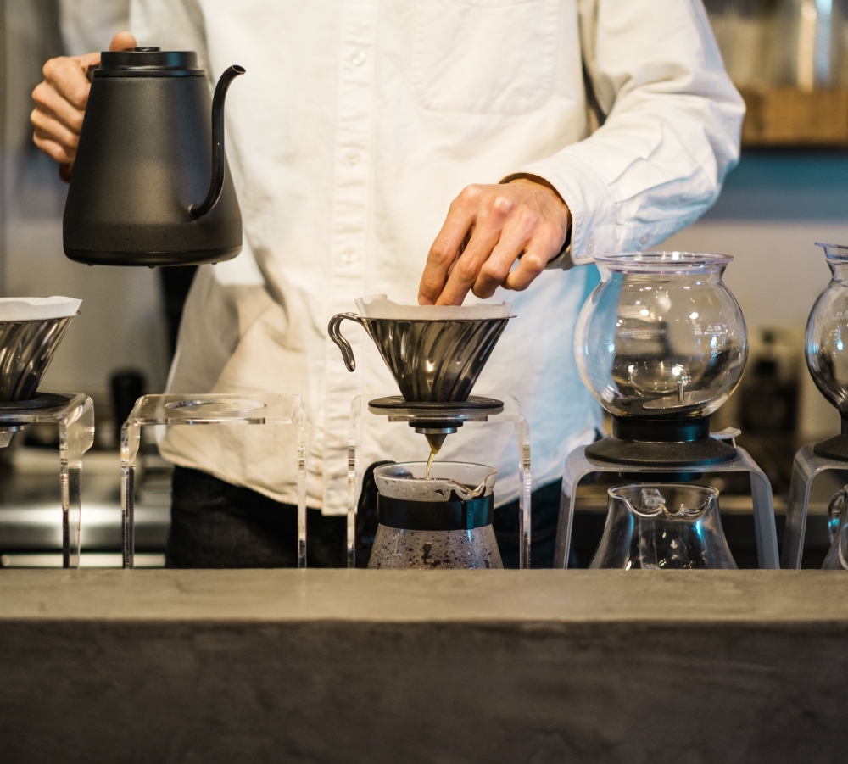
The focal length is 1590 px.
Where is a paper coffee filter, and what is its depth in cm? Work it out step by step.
Pixel: (427, 311)
Edge pixels: (356, 306), (509, 313)
Size in the image = sqrt((509 - 356)**2 + (313 - 306)**2) = 153 px
Physical size ~ 11.3 cm
Distance from the camera = focal length * physical size / size in the image = 1590 * 11.3 / 153 = 117.4 cm
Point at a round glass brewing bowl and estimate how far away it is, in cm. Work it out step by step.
Pixel: (661, 335)
Edge pixels: (645, 416), (677, 252)
Size in the image = sqrt((677 - 645)**2 + (416 - 252)**2) = 167 px
Physical size ~ 12.9 cm
Distance from the camera = focal length * physical size / size in the image = 1590 * 12.9 / 167 = 122.8 cm
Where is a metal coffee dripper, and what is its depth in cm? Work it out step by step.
Pixel: (429, 369)
Edge pixels: (331, 323), (502, 403)
Size in the image = sqrt((502 - 331)**2 + (403 - 323)**2) = 189 px
Physical size ~ 14.1 cm
Distance from the camera = focal length * physical size / size in the image = 1590 * 14.1 / 189 = 118.6 cm
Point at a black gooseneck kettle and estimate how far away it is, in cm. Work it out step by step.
Pixel: (153, 166)
Edge pixels: (147, 264), (156, 47)
Size in the image = sqrt((156 - 147)**2 + (264 - 47)**2) = 217 px
Physical size ~ 17.0 cm
Distance from the camera = focal length * physical size / size in the image = 1590 * 17.0 / 217 = 124.6 cm
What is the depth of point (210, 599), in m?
1.037
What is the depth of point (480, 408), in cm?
120.6
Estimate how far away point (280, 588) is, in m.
1.058
